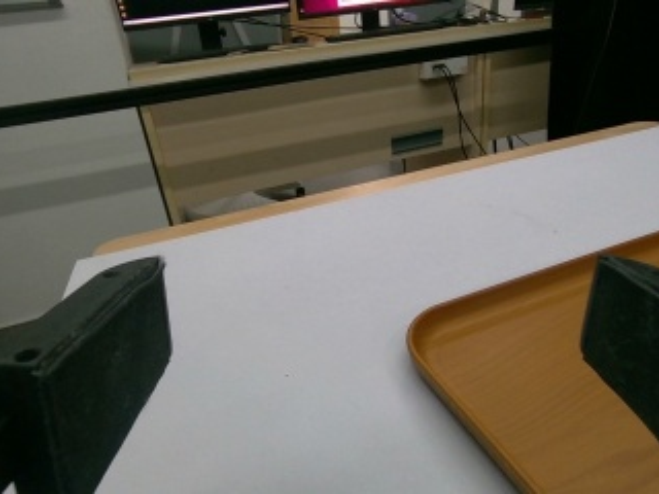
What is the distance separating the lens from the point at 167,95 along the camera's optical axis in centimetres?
100.3

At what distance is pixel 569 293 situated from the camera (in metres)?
0.26

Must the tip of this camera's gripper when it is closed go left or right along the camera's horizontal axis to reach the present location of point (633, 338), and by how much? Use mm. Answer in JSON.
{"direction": "right", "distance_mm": 48}

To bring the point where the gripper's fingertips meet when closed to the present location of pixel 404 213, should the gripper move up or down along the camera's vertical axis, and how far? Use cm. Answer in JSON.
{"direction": "up", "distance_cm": 3.8}

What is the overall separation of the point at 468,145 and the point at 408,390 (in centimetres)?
157.9

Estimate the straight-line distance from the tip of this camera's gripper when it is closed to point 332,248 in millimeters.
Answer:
246

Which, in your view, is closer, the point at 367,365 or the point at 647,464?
the point at 647,464

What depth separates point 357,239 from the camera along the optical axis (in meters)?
0.37

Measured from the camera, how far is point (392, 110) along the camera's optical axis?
1509 mm

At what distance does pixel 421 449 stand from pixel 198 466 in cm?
9.2

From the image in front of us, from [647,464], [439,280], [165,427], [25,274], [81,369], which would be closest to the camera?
[81,369]

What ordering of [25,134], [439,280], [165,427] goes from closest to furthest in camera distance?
[165,427] < [439,280] < [25,134]

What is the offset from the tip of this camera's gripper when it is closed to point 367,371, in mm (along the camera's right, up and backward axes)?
(10, -56, -112)

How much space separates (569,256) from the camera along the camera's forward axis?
0.30m

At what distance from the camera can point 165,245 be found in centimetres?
39.8

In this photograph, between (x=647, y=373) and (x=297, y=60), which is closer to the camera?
(x=647, y=373)

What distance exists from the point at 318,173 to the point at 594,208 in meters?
1.20

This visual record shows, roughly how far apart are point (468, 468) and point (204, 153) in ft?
4.34

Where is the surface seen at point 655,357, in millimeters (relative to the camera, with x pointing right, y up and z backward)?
(57, -19, -78)

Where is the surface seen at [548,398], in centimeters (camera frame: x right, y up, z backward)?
(9.5, -6.6, -19.4)

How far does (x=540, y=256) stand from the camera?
1.014 ft

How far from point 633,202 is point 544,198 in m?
0.07

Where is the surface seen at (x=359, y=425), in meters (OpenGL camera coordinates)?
(0.013, -0.078, -0.195)

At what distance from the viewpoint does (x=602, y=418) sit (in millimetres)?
182

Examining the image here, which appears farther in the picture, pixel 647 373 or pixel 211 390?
pixel 211 390

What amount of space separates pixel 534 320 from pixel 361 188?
1.087 feet

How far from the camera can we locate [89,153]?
1220 millimetres
